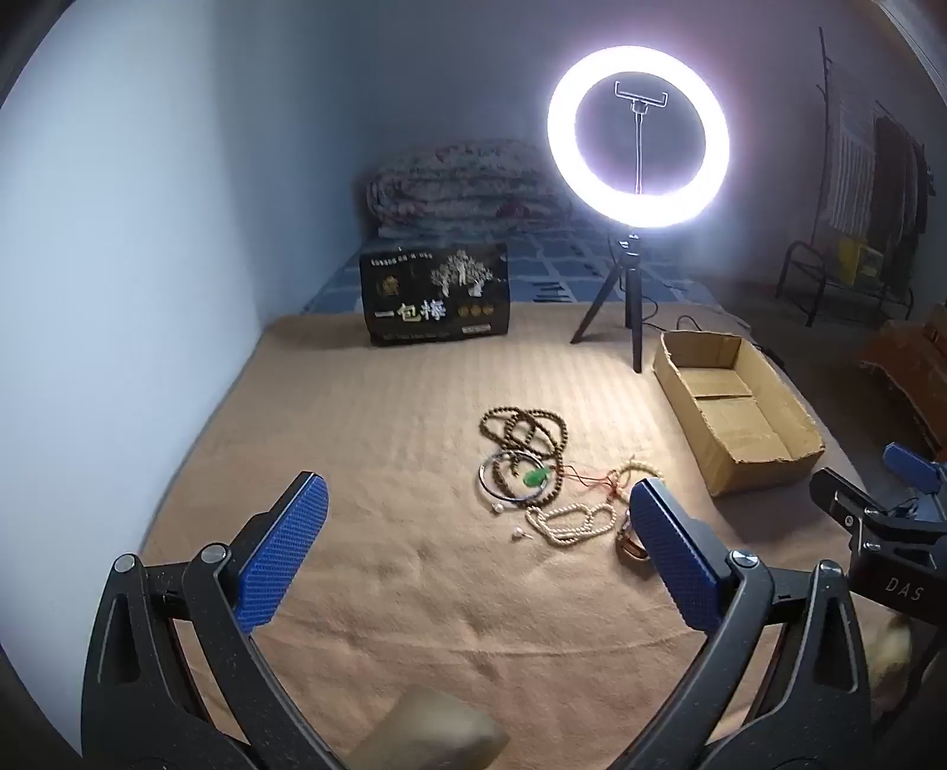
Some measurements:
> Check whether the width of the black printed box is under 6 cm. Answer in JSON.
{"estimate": false}
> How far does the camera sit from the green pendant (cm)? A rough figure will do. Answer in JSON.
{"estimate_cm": 37}
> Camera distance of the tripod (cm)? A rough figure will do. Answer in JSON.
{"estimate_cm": 49}
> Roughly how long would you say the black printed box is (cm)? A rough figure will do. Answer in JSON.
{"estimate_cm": 23}
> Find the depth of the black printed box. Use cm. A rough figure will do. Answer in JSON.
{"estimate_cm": 56}
